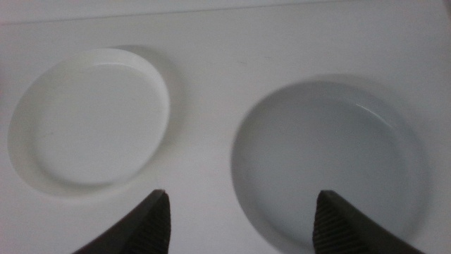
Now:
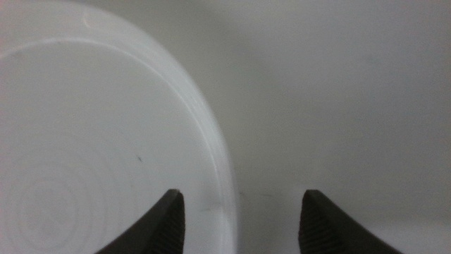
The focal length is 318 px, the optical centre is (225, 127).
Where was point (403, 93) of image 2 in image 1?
[230, 76]
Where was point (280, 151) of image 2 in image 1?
[192, 96]
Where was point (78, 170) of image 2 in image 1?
[112, 112]
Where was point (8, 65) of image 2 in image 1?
[80, 78]
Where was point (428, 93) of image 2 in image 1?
[237, 75]
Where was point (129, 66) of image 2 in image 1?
[135, 75]
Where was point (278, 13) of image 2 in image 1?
[191, 56]
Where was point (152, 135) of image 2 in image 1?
[144, 97]
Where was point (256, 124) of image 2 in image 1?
[183, 89]
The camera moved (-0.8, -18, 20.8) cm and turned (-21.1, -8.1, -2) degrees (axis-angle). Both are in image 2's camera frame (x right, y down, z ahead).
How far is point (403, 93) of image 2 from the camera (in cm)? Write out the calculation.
In image 1: (230, 76)
Lens distortion: small
With the camera's turn undone = (230, 76) rotated by (21.1, 8.1, 2) degrees = (284, -59)
Disparity in y = -59 - 93 = -152 px
Pixels from centre = -59 - 127 = -186 px
Depth = (focal length * move down - pixels from centre * move ahead) / disparity = (318 * (-18) - (-186) * 20.8) / (-152) = (-5724 - (-3868.8)) / (-152) = -1855.2 / (-152) = 12.2 cm
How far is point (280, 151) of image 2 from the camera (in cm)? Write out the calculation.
In image 1: (192, 96)
Lens distortion: small
With the camera's turn undone = (192, 96) rotated by (21.1, 8.1, 2) degrees = (240, -33)
Disparity in y = -33 - 151 = -184 px
Pixels from centre = -33 - 127 = -160 px
Depth = (focal length * move down - pixels from centre * move ahead) / disparity = (318 * (-18) - (-160) * 20.8) / (-184) = (-5724 - (-3328)) / (-184) = -2396 / (-184) = 13.0 cm
